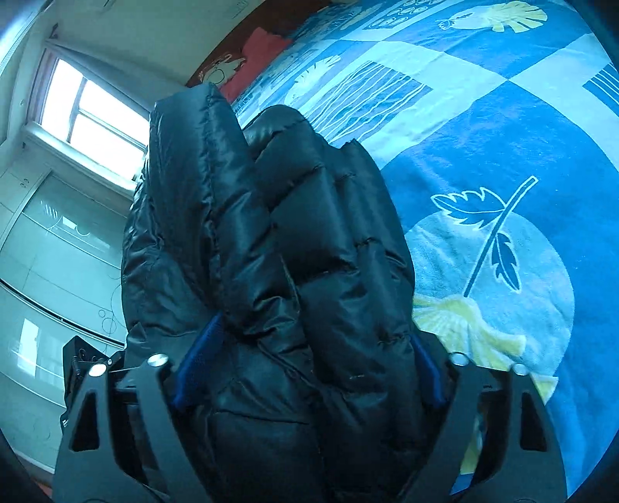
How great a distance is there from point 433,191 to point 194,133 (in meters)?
0.132

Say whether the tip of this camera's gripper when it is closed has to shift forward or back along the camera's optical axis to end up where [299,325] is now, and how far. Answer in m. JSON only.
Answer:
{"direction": "back", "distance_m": 0.037}

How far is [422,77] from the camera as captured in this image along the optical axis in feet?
0.466

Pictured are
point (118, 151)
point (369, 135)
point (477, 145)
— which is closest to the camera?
point (477, 145)

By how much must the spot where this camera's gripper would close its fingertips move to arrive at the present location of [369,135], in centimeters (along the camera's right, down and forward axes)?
(4.4, -12.4, 3.4)

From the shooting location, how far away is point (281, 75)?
0.505 m

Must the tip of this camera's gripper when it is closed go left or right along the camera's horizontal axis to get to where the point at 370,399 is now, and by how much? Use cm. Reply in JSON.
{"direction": "right", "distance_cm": 2.0}

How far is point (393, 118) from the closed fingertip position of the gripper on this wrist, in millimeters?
149

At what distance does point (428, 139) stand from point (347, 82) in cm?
17.0

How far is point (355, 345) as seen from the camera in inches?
3.12

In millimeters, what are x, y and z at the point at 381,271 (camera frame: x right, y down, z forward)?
(27, 8, 89)

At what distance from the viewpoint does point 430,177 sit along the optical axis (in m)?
0.113

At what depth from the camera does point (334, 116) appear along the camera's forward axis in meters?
0.215

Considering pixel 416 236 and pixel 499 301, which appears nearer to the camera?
pixel 499 301

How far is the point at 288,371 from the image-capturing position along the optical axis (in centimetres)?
8.6

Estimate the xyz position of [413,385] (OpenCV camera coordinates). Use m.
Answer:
(0.036, 0.049, 0.069)

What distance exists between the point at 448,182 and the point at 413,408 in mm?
105

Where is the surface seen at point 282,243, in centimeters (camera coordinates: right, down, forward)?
(-1.2, -0.2, 10.0)

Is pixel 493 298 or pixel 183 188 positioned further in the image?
pixel 183 188

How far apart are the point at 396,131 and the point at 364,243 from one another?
10.2 cm

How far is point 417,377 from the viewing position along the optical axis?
0.230ft

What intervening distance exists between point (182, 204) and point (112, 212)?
2893 mm

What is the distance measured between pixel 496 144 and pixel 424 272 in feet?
0.268

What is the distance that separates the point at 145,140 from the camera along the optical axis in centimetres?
170.3

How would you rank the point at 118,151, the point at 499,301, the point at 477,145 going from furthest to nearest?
the point at 118,151 > the point at 477,145 > the point at 499,301

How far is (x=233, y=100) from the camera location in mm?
1089

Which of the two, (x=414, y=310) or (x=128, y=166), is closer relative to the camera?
(x=414, y=310)
